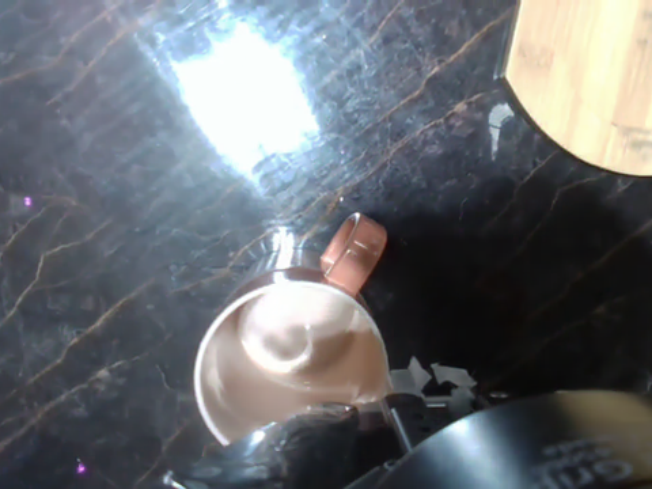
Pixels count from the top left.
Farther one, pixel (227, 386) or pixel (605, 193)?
pixel (605, 193)
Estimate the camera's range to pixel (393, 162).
roughly 350 millimetres
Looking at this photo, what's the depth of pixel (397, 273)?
roughly 359 millimetres
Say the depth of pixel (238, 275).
roughly 355 millimetres
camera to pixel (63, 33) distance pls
roughly 332 millimetres
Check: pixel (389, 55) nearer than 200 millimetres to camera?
nope
